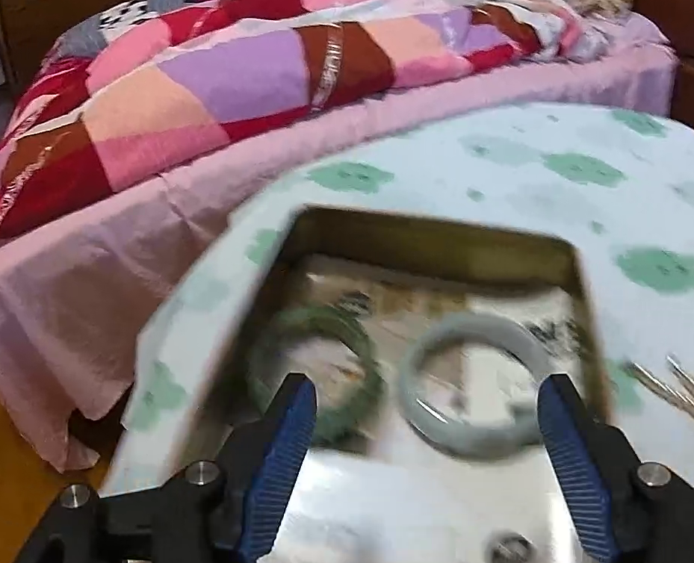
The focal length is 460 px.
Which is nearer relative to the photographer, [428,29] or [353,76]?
[353,76]

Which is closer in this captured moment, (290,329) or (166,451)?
(166,451)

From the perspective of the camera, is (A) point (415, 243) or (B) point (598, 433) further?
(A) point (415, 243)

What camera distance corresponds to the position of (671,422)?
177mm

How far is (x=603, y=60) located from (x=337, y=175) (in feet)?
3.72

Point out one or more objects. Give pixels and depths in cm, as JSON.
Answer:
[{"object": "table", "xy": [682, 212], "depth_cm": 28.6}]

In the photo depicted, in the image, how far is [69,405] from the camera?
2.415 feet

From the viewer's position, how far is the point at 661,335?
21.6cm

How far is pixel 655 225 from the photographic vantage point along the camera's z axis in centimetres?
28.0

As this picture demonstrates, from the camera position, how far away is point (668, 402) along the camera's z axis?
185mm

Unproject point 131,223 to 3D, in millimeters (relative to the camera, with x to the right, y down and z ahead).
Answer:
(-337, -85, 655)

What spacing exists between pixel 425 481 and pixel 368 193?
0.688ft

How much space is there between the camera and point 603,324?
22.9cm

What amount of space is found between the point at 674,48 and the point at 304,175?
1.55 meters

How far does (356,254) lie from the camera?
10.22 inches

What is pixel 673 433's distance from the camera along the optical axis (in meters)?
0.17

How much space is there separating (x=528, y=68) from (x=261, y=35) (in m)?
0.63

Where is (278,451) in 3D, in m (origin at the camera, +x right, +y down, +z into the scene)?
(-0.015, 0.036, 0.092)
